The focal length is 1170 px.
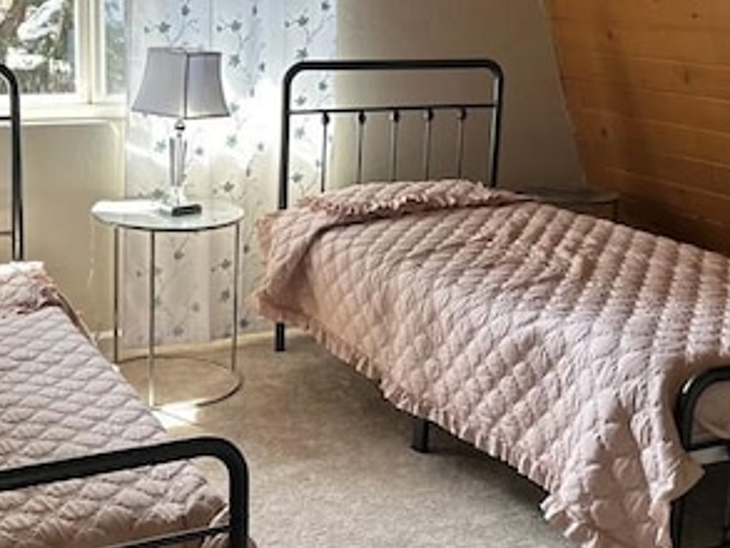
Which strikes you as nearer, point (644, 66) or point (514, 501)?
point (514, 501)

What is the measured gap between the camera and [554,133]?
4723 millimetres

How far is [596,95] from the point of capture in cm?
453

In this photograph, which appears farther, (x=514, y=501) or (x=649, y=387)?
(x=514, y=501)

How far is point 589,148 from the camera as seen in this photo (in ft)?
15.5

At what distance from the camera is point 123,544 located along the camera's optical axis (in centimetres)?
198

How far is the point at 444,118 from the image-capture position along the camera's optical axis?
14.6 ft

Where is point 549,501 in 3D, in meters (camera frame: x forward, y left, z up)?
(2.63, -0.40, -0.50)

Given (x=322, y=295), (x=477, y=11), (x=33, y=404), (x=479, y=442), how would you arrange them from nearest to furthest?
(x=33, y=404), (x=479, y=442), (x=322, y=295), (x=477, y=11)

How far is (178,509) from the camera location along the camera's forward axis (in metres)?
2.06

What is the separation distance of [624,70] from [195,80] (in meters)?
1.69

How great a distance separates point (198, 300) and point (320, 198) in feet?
1.84

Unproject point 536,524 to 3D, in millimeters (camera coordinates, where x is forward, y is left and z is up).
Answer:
(3042, -431, -630)

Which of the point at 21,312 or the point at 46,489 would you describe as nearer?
the point at 46,489

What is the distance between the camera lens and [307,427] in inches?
140

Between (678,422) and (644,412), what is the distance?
0.23 ft

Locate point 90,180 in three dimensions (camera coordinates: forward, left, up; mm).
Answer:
(3799, 906, 308)

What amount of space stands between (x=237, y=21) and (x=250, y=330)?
112 cm

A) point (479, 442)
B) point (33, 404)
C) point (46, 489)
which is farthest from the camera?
point (479, 442)

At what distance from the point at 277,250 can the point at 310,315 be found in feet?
0.77

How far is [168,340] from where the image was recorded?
3994 mm

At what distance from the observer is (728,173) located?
13.5ft

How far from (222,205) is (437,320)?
106 centimetres
